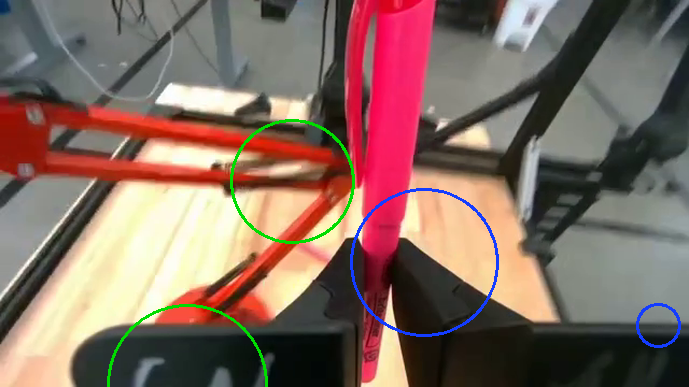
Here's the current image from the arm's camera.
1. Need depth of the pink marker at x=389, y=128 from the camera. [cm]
7.8
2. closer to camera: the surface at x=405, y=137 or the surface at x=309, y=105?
surface at x=405, y=137
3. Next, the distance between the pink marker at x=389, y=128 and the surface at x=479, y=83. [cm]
317.0
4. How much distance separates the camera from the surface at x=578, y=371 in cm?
3.6
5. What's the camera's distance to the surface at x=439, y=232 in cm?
60.9
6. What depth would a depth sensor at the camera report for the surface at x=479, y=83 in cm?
290.3
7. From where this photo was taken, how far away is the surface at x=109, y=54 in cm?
245.2
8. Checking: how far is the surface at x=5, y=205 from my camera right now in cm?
153.4
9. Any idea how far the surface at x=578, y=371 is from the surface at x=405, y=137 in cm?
5.5
